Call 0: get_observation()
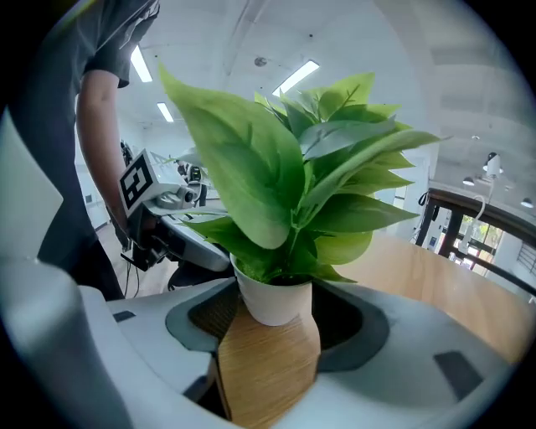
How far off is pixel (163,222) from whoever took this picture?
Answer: 147 millimetres
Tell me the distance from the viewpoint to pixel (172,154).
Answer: 3416 millimetres
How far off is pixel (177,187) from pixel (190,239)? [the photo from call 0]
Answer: 109 millimetres
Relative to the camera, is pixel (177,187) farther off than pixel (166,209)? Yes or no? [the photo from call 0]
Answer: yes
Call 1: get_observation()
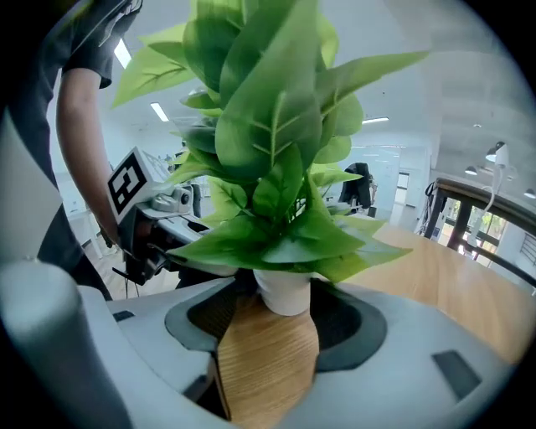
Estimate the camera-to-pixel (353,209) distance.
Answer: 1699 millimetres
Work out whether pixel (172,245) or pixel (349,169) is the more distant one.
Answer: pixel (349,169)
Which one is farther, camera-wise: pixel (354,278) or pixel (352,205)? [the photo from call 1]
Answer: pixel (352,205)
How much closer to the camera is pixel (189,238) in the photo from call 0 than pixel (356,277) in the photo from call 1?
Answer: 75 millimetres
